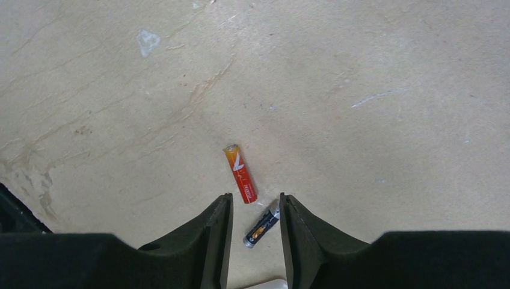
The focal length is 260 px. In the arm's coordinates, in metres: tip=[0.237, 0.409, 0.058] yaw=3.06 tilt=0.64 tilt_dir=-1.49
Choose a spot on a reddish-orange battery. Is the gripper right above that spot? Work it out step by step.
Reddish-orange battery: at (233, 152)
Spot straight below the gripper: (263, 173)
Error right in the image ≈ -0.021 m
Error up in the image ≈ 0.017 m
Image right, in the arm's axes = (cos(yaw), sin(yaw)) = (cos(3.06), sin(3.06)) = (-0.997, 0.082)
Image up, in the arm's axes = (-sin(yaw), cos(yaw)) = (-0.082, -0.997)
Move = error right * image right + error up * image up = -0.021 * (-0.997, 0.082) + 0.017 * (-0.082, -0.997) = (0.020, -0.019) m
Target = tip + move = (0.237, 0.409) + (0.020, -0.019) = (0.257, 0.390) m
Length of the move = sqrt(0.020^2 + (-0.019)^2) = 0.028 m
Lined up (within 0.02 m)? 0.028 >= 0.02, so no
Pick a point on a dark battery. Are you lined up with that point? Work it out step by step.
Dark battery: at (270, 219)
Spot straight below the gripper: (263, 173)
Error right in the image ≈ 0.006 m
Error up in the image ≈ -0.032 m
Image right, in the arm's axes = (cos(yaw), sin(yaw)) = (cos(3.06), sin(3.06)) = (-0.997, 0.082)
Image up, in the arm's axes = (-sin(yaw), cos(yaw)) = (-0.082, -0.997)
Move = error right * image right + error up * image up = 0.006 * (-0.997, 0.082) + (-0.032) * (-0.082, -0.997) = (-0.003, 0.032) m
Target = tip + move = (0.237, 0.409) + (-0.003, 0.032) = (0.234, 0.441) m
Length of the move = sqrt((-0.003)^2 + 0.032^2) = 0.032 m
Lined up (within 0.02 m)? 0.032 >= 0.02, so no
